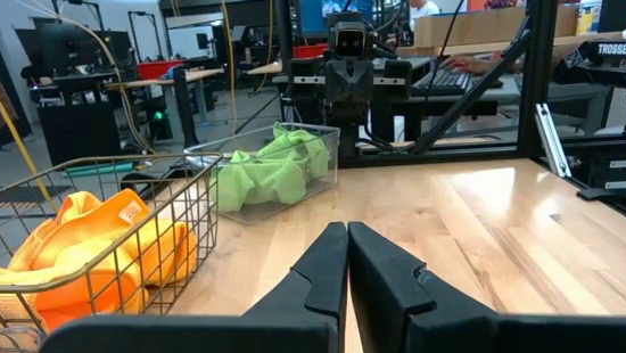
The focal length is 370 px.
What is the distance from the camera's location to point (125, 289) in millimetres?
304

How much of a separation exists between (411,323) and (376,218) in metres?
0.494

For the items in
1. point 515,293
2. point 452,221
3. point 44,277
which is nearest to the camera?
point 44,277

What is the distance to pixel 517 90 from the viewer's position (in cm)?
105.2

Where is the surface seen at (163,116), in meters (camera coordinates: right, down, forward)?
(-2.103, -0.838, 5.183)

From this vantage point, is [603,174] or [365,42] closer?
[365,42]

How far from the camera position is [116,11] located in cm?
517.1

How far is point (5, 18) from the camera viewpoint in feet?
15.866

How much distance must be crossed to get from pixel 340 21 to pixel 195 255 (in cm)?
44.9

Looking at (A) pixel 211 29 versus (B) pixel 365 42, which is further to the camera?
(A) pixel 211 29

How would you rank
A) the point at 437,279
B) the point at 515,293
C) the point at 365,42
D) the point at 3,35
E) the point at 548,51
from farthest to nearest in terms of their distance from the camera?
1. the point at 3,35
2. the point at 548,51
3. the point at 365,42
4. the point at 515,293
5. the point at 437,279

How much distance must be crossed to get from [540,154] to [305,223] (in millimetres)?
497

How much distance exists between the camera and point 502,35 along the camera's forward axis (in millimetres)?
2190

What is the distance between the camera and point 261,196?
57.5 centimetres

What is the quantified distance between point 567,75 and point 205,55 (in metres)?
5.455

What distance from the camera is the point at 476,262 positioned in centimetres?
41.7

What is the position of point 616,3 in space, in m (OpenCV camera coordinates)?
(2.221, -1.262, 2.694)

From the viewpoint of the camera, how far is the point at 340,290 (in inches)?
2.68

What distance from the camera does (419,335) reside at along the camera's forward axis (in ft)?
0.181

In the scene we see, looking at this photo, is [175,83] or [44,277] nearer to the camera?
[44,277]

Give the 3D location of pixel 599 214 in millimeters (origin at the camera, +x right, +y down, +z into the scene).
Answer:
(386, 52, 492)

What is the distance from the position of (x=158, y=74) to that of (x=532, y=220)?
5240mm

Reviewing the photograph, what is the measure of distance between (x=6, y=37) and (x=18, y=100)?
828 mm
